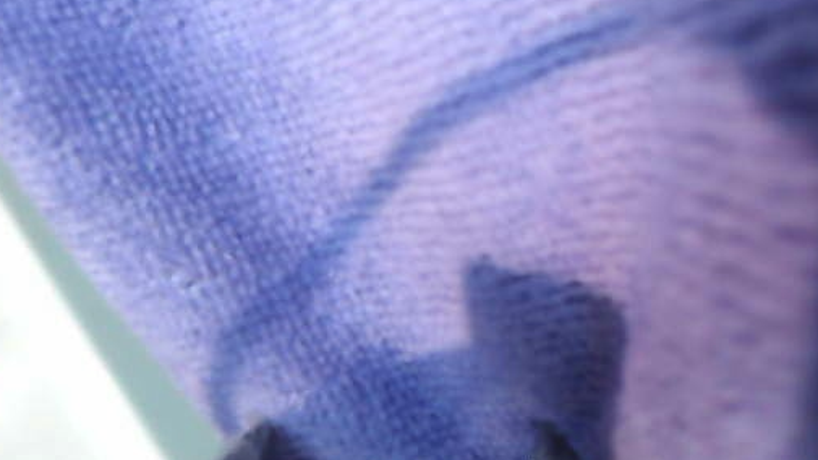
> If the hand keeps moving straight where it points, how far until the fingertips are level with the cloth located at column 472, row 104? Roughly is fine.
2 cm
> To line the tool tip up with the cloth, do you move up or down in the image?
up
